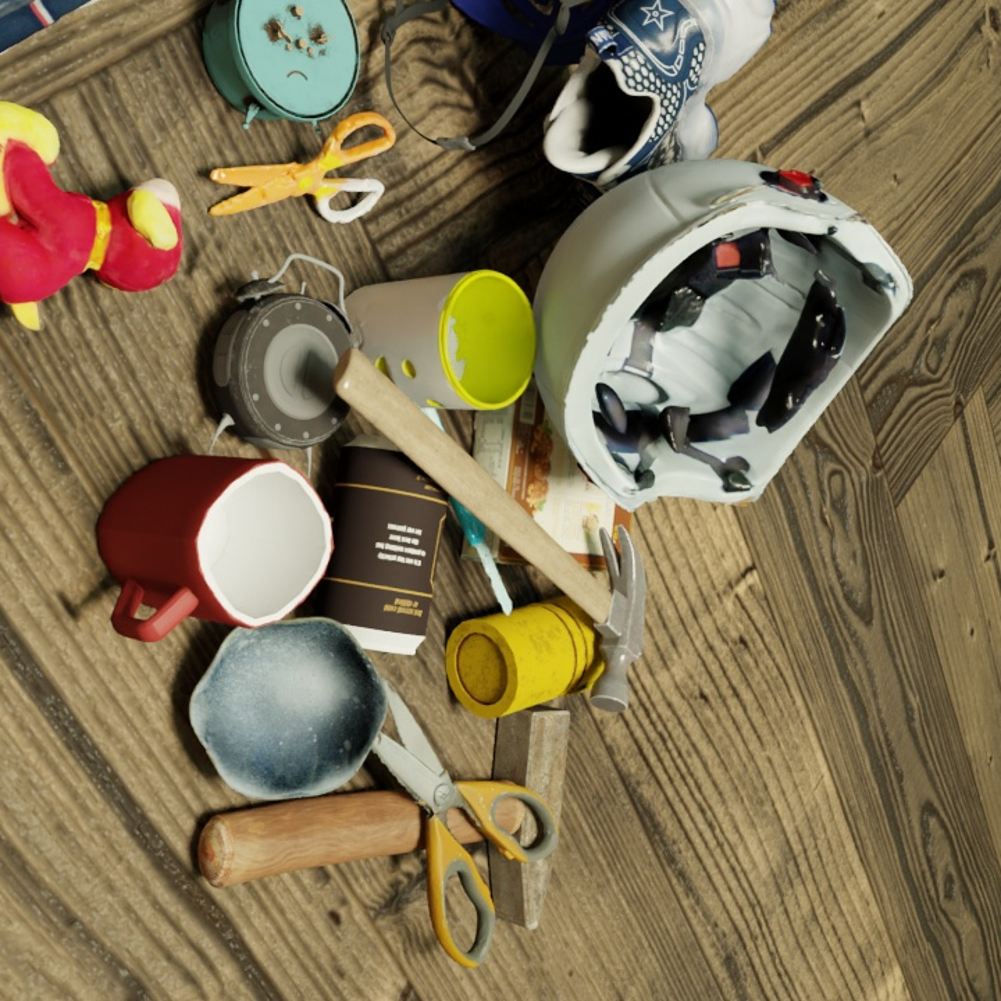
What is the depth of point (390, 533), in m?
0.761
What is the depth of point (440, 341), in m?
0.752
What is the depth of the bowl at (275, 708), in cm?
75.0
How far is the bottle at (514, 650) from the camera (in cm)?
92.5
